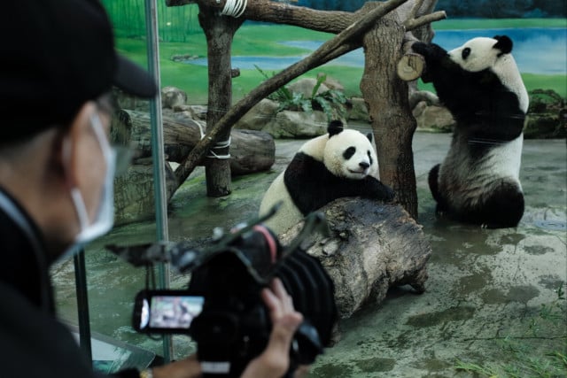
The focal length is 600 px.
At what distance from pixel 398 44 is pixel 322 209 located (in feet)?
3.21

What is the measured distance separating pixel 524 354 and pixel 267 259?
260 centimetres

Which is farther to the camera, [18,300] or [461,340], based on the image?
[461,340]

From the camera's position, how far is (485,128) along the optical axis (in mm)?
3494

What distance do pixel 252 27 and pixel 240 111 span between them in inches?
17.3

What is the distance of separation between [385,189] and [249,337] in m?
2.69

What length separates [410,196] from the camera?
3520mm

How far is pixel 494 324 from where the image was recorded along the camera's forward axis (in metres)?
3.22

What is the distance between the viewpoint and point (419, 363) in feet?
9.61

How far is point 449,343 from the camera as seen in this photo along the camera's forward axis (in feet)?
10.1

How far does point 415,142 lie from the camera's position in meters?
3.38

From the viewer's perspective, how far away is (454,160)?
3.63 m

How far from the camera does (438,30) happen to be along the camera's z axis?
321 cm

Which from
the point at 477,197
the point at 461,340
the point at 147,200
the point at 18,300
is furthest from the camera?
the point at 477,197

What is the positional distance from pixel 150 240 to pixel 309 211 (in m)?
1.08

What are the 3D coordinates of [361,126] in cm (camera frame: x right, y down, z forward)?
(43, -34, 327)

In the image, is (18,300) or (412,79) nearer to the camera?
(18,300)

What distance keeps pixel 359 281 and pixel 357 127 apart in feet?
2.71

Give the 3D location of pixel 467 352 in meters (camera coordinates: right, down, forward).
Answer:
(0.92, 0.82, 3.00)

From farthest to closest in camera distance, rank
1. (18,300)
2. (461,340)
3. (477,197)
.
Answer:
(477,197), (461,340), (18,300)

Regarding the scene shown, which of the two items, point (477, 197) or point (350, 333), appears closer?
point (350, 333)

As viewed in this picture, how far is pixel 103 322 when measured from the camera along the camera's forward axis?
2.46 meters

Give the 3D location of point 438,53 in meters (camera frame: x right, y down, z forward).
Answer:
(0.85, -0.74, 3.28)
